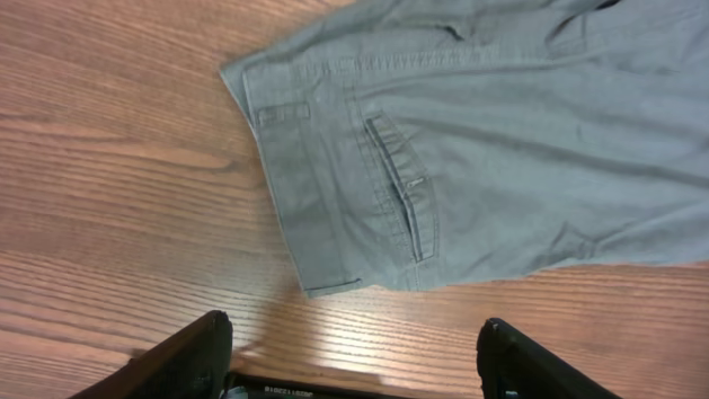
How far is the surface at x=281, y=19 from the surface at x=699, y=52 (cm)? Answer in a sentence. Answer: Taking depth into account, the surface at x=281, y=19 and the surface at x=699, y=52 are 40.3 cm apart.
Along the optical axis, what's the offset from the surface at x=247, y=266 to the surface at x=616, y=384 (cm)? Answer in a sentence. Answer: Along the optical axis, the surface at x=616, y=384 is offset behind the surface at x=247, y=266 by 6.8 cm.
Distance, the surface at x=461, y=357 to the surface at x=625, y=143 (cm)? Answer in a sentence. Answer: The Euclidean distance from the surface at x=461, y=357 to the surface at x=625, y=143 measures 27.6 cm.
